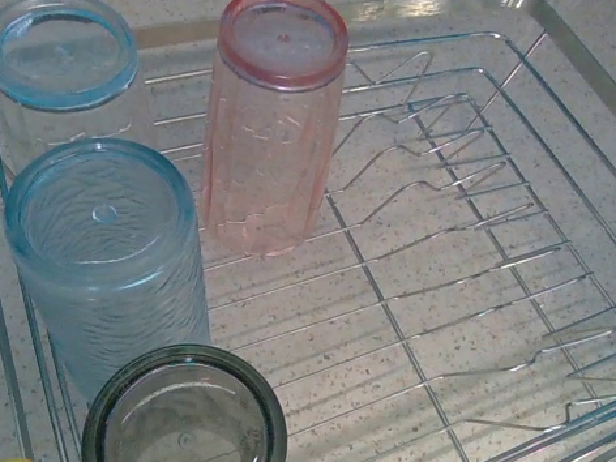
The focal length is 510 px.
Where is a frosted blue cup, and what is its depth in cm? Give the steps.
Location: (101, 217)
Edges: (30, 295), (194, 214)
Size in the image = √((194 − 30)² + (295 − 214)²) = 183 px
Real size ≈ 6.5 cm
Depth = focal length × real size ÷ size in the image = 510 × 6.5 ÷ 183 = 18.1 cm
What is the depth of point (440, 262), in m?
0.392
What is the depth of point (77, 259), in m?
0.170
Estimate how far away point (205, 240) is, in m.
0.369
